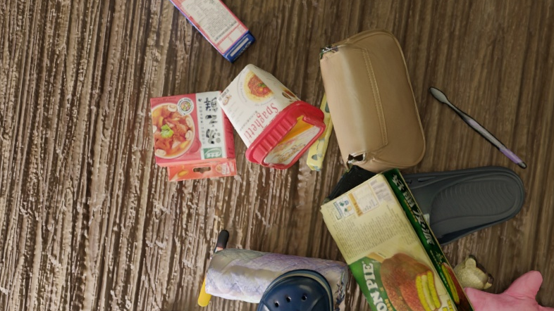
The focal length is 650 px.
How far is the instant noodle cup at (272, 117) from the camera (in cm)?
94.9
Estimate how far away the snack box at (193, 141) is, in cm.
99.2
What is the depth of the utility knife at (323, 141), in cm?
99.2
